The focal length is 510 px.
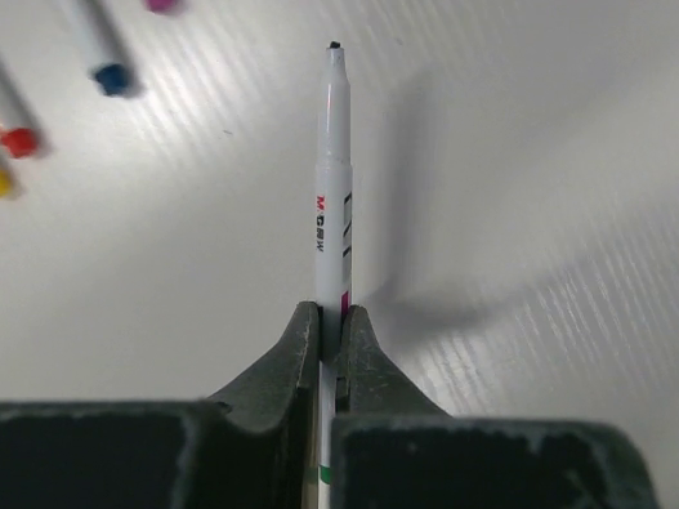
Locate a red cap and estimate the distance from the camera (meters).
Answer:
(21, 141), 0.178 meters

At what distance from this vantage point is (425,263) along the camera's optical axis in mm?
170

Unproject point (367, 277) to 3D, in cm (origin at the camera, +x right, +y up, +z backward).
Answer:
(1.0, -0.8, -17.4)

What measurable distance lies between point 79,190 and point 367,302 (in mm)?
112

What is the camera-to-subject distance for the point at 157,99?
17.3cm

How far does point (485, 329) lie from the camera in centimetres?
17.2

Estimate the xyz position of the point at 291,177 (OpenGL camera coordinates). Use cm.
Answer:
(-1.6, 2.6, -17.1)

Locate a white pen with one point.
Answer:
[333, 163]

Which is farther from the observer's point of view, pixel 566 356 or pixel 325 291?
pixel 566 356

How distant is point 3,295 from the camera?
7.86 inches

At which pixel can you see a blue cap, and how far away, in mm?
(111, 76), 168 mm

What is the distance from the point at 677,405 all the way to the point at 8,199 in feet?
0.821

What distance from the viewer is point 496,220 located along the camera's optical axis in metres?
0.163

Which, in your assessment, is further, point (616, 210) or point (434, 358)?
point (434, 358)

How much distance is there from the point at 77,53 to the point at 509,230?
0.158 m

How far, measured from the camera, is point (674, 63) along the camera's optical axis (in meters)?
0.145

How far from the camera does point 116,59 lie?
0.556 feet

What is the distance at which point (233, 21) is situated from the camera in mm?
164

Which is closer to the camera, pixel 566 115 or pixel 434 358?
pixel 566 115

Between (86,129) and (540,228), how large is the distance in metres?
0.159
